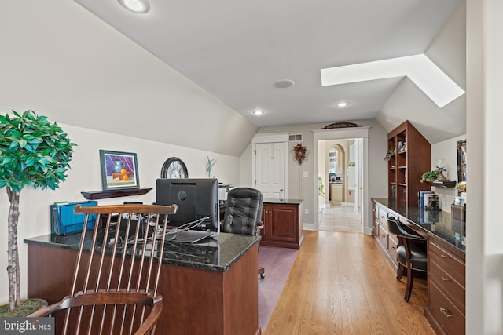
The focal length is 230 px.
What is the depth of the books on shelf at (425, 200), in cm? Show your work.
Opposite edges: (425, 190), (425, 207)
Actual size ≈ 24.8 cm
Size in pixels = 207 - 190 = 17 px
Depth = focal length · actual size / size in pixels = 230 · 24.8 / 17 = 335.5 cm
